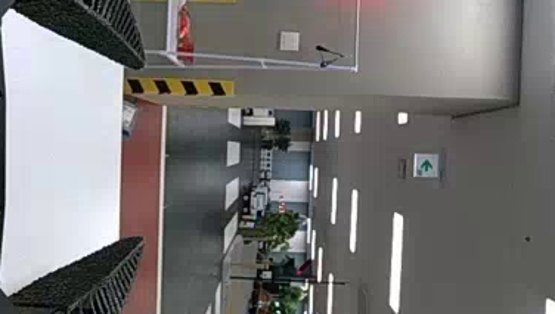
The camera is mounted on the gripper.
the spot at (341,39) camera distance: 212.2 centimetres
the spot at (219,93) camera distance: 216.6 centimetres
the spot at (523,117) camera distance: 205.6 centimetres
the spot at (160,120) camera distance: 305.8 centimetres
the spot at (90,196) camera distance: 55.3 centimetres
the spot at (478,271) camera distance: 246.7 centimetres
